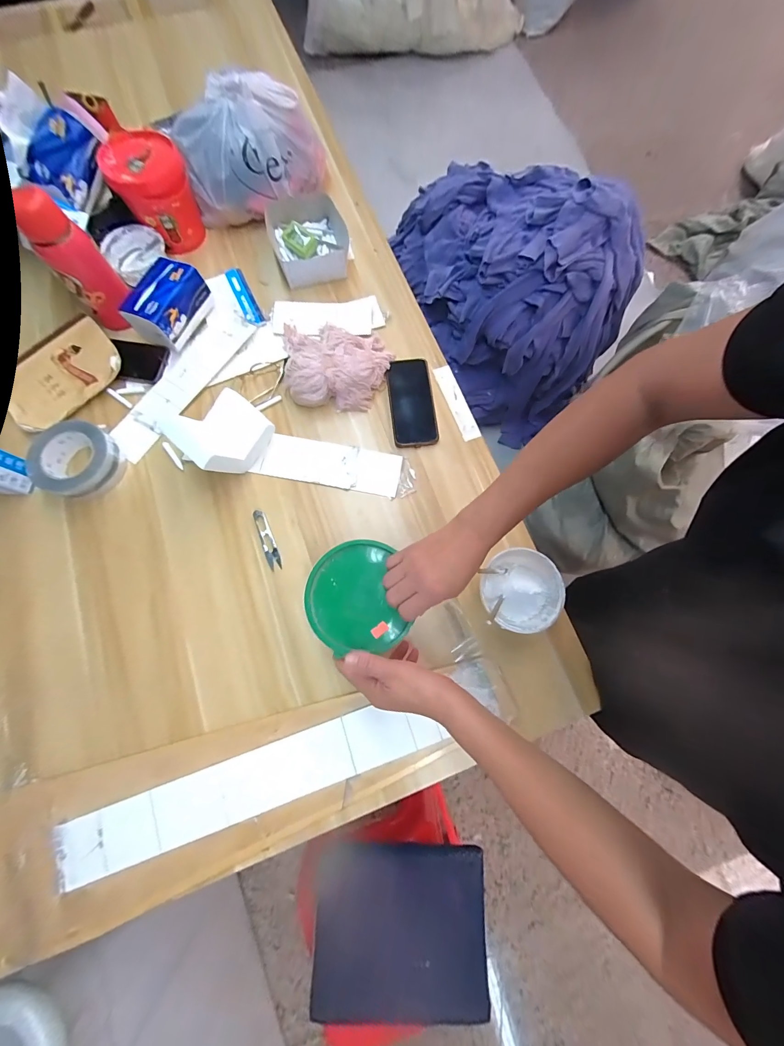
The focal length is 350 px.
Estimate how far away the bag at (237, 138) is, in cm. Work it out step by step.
Endpoints: (207, 76), (263, 218)
Real size ≈ 29.4 cm
Size in the image = √((263 − 207)² + (218 − 76)²) = 153 px
Distance from the camera = focal length × real size ÷ size in the image = 350 × 29.4 ÷ 153 = 67.3 cm
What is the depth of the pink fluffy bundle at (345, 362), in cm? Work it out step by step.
Endpoints: (285, 367), (389, 367)
Real size ≈ 18.2 cm
Size in the image = 389 − 285 = 104 px
Distance from the camera = focal length × real size ÷ size in the image = 350 × 18.2 ÷ 104 = 61.2 cm
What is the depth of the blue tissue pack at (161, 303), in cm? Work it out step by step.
Endpoints: (197, 270), (141, 337)
Real size ≈ 15.7 cm
Size in the image = √((197 − 141)² + (337 − 270)²) = 87 px
Distance from the camera = focal length × real size ÷ size in the image = 350 × 15.7 ÷ 87 = 63.2 cm
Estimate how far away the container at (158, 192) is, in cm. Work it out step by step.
Endpoints: (110, 135), (204, 240)
Real size ≈ 27.0 cm
Size in the image = √((204 − 110)² + (240 − 135)²) = 141 px
Distance from the camera = focal length × real size ÷ size in the image = 350 × 27.0 ÷ 141 = 67.0 cm
